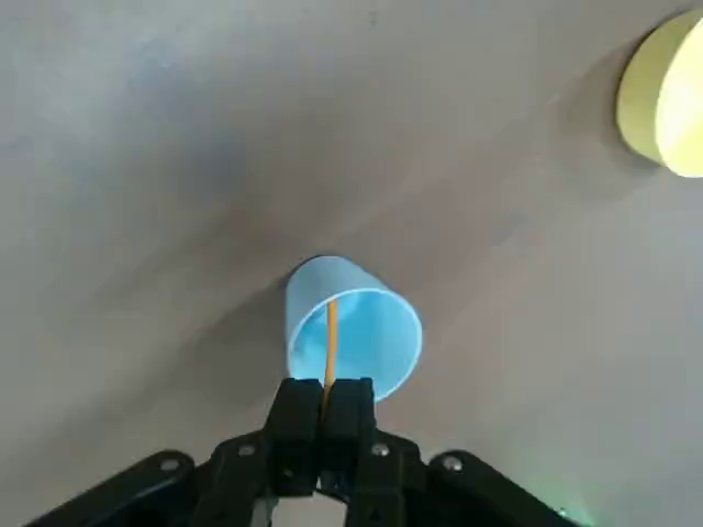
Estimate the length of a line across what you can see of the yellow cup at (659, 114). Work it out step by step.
Physical size ≈ 9.2 cm
Edge pixels: (659, 26), (659, 163)
Size in pixels = 163 - 26 = 137 px
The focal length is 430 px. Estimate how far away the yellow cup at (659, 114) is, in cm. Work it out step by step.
Distance from the camera = focal length · physical size / size in pixels = 430 · 9.2 / 137 = 28.9 cm
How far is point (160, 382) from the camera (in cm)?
29.8
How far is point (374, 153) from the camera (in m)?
0.278
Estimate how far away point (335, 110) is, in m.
0.261
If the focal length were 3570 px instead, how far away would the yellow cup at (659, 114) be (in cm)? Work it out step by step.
Distance from the camera = focal length · physical size / size in pixels = 3570 · 9.2 / 137 = 239.7 cm
